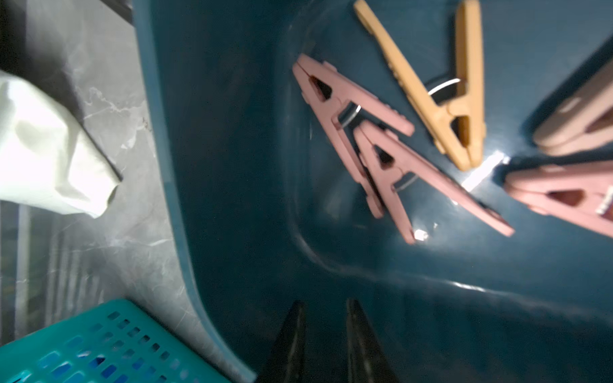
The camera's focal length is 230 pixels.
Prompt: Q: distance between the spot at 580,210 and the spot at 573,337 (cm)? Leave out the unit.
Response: 6.0

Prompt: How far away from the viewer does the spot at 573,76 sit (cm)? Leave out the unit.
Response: 7.6

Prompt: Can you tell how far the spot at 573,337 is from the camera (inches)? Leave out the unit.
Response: 3.8

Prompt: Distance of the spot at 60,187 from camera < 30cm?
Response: Yes.

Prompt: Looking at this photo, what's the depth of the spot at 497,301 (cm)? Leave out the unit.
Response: 10.9

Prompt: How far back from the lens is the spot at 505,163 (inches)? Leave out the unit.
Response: 3.6

